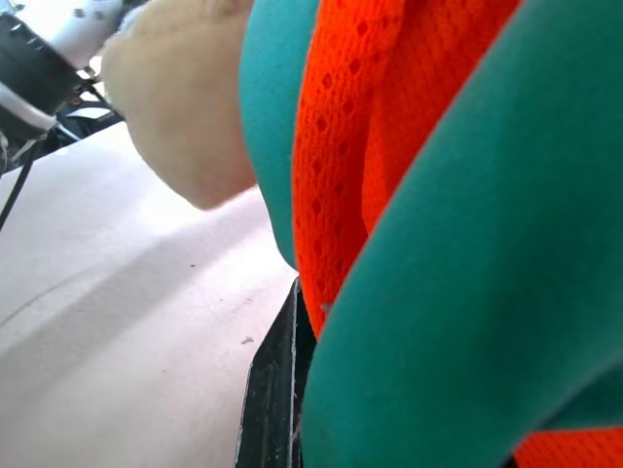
If I'm looking through this camera, how far away is pixel x=210, y=333?
1) 432 millimeters
2) 116 millimeters
3) 180 millimeters
4) 279 millimeters
4

Is pixel x=250, y=380 in excess of 200 millimeters from the lens?
1) Yes
2) No
2

Quick check: how far is pixel x=196, y=394 from pixel x=250, y=380?
1) 200 millimeters
2) 97 millimeters
3) 412 millimeters
1

Using depth, how far is pixel x=128, y=359 from pixel x=210, y=333?
1) 32 millimeters
2) 121 millimeters
3) 17 millimeters
4) 62 millimeters
4

